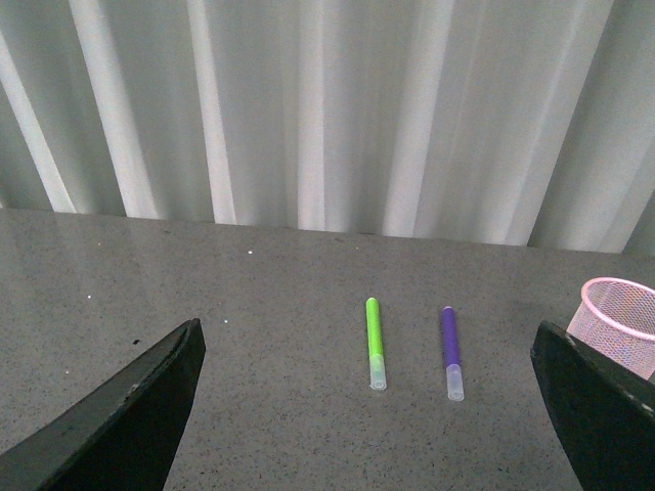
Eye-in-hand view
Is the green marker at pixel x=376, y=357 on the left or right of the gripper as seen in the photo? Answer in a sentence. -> To center on the green marker at pixel x=376, y=357, the arm must translate right.
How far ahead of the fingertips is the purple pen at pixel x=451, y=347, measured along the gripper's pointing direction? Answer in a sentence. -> Only counting the approach direction, the purple pen at pixel x=451, y=347 is forward of the fingertip plane by 26.6 cm.
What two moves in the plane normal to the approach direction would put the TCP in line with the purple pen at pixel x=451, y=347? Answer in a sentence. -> For a straight-on approach to the purple pen at pixel x=451, y=347, shift the end effector 13.2 cm to the right and 25.3 cm down.
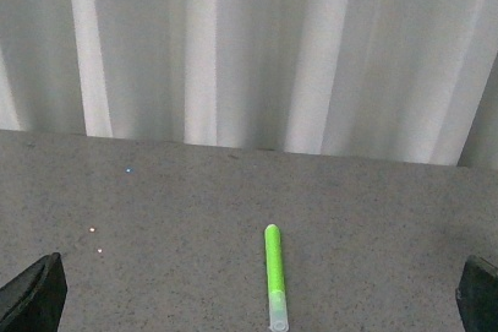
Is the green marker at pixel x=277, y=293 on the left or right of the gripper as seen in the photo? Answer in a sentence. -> To center on the green marker at pixel x=277, y=293, the arm must translate right.
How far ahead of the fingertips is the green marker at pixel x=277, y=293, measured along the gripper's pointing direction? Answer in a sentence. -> Only counting the approach direction, the green marker at pixel x=277, y=293 is forward of the fingertip plane by 25.2 cm.
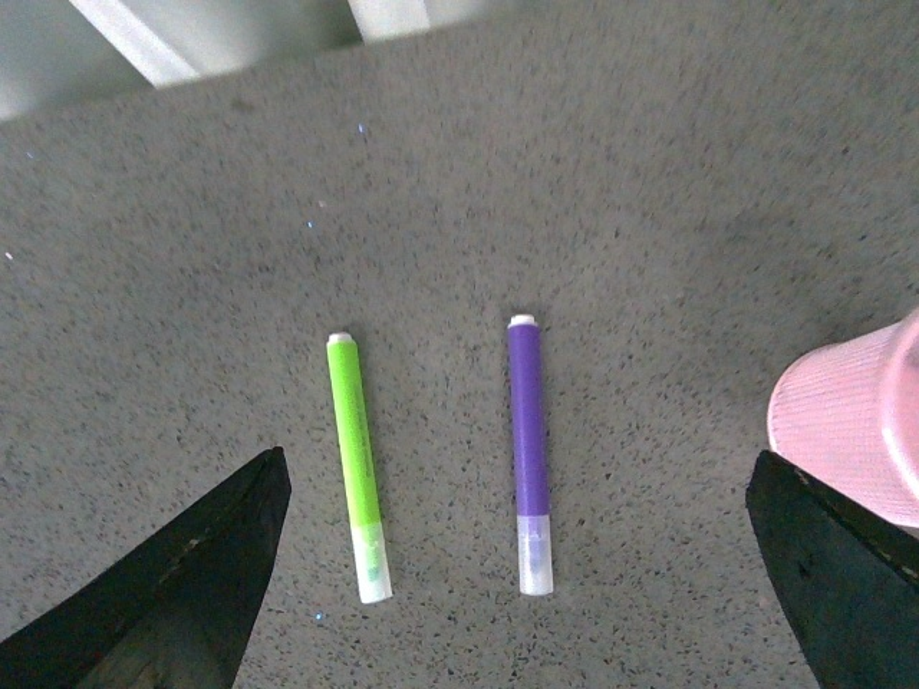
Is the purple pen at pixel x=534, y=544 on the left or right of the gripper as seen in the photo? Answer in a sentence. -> To center on the purple pen at pixel x=534, y=544, the arm must translate right.
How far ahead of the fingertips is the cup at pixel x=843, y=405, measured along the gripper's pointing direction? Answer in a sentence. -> Only counting the approach direction, the cup at pixel x=843, y=405 is forward of the fingertip plane by 9.3 cm.
